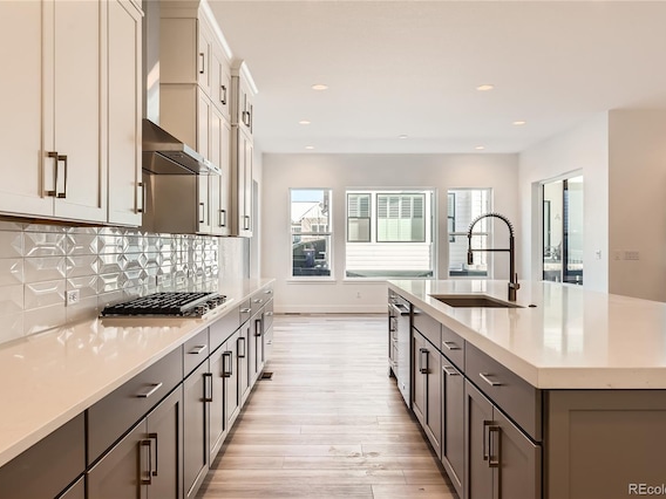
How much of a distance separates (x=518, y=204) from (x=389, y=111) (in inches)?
153

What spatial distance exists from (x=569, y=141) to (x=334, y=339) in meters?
4.34

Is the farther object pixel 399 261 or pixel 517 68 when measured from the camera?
pixel 399 261

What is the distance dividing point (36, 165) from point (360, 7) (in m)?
2.41

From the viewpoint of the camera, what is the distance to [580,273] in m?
6.20

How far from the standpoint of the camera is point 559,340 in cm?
148

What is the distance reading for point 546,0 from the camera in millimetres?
2928

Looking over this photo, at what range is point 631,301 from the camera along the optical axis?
2510 millimetres

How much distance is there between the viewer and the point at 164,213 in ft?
9.95

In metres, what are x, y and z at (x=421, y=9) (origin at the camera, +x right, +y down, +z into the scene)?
(0.61, -1.66, 3.03)

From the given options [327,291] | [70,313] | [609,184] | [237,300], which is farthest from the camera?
[327,291]

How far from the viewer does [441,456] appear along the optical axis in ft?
7.36

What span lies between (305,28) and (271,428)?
2.91 meters

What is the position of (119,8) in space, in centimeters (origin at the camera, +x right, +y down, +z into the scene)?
(-94, -106, 192)

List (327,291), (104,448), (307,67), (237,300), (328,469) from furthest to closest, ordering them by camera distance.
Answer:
(327,291) > (307,67) > (237,300) > (328,469) > (104,448)

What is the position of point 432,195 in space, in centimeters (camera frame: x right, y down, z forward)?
(185, -102, 819)

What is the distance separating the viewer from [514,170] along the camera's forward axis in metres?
8.08

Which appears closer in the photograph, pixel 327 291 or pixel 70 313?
pixel 70 313

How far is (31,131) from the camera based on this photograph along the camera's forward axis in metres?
1.33

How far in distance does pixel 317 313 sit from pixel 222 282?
3723 millimetres

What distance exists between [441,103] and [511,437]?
4.43 metres

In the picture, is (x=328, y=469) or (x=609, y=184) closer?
(x=328, y=469)

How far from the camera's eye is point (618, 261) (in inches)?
213
